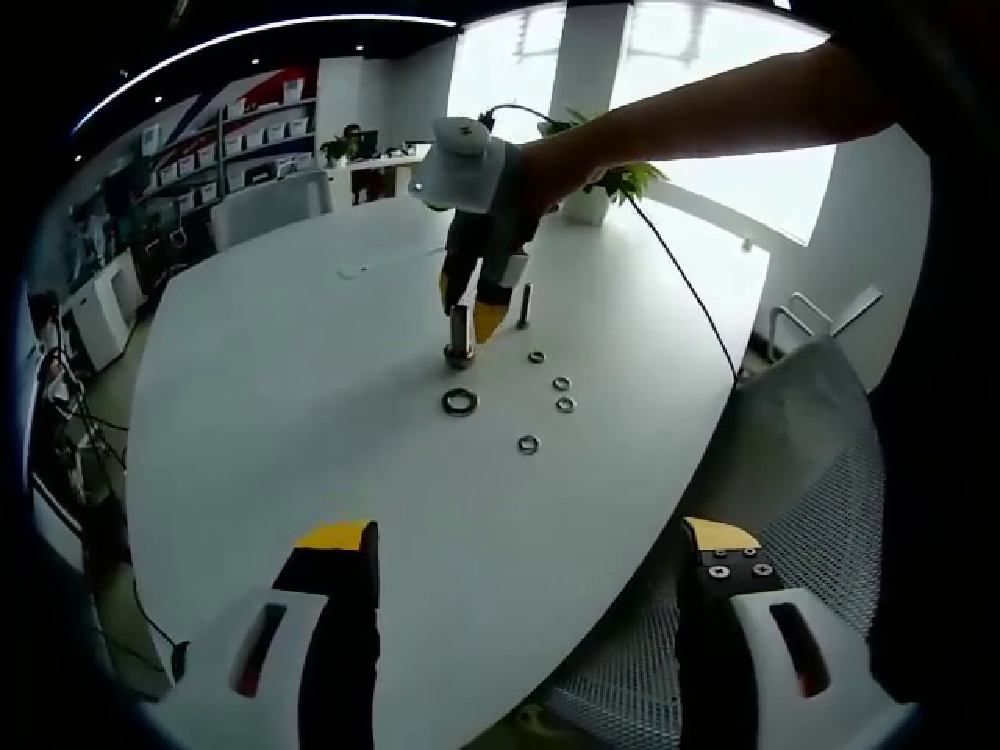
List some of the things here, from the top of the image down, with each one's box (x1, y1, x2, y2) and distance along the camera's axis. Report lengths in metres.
- green potted plant: [539, 108, 667, 225]; 0.866 m
- green potted plant: [320, 136, 358, 169]; 2.301 m
- small metal bolt: [444, 305, 475, 370]; 0.346 m
- small metal nut: [517, 434, 541, 455]; 0.288 m

